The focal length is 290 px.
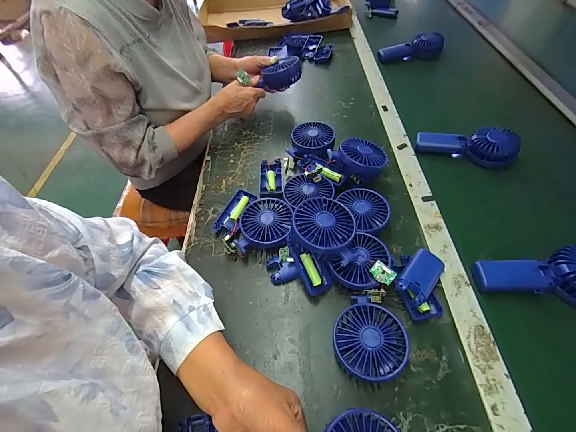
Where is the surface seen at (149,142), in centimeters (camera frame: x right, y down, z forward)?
(-26.6, -14.1, 56.1)

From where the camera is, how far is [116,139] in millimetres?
529

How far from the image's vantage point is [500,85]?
2.685ft

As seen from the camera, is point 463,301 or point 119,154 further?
point 119,154

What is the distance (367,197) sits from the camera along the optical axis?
0.487 m

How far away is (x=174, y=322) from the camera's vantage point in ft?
1.063

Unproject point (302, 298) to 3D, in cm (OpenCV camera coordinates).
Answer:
(2.2, 12.1, 42.9)

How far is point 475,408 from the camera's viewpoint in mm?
332

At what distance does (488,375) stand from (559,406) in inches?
4.93

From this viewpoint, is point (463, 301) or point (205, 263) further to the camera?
point (205, 263)

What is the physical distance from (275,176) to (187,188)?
30.7 centimetres

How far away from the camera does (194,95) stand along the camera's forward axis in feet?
2.159

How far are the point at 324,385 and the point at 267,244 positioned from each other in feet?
0.667

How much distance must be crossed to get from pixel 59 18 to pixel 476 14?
115.9cm

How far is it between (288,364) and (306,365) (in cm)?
2.3

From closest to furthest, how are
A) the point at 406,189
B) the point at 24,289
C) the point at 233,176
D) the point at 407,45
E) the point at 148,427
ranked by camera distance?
the point at 24,289, the point at 148,427, the point at 406,189, the point at 233,176, the point at 407,45

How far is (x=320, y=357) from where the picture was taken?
37.9 centimetres

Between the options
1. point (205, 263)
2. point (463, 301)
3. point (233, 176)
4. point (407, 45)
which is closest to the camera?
point (463, 301)

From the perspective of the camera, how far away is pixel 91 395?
0.209m

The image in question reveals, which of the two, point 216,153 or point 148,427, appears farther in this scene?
point 216,153

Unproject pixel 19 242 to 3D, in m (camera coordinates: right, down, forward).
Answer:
(-0.177, 0.017, 0.194)

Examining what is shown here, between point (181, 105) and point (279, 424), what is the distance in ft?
1.930

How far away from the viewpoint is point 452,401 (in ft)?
1.111
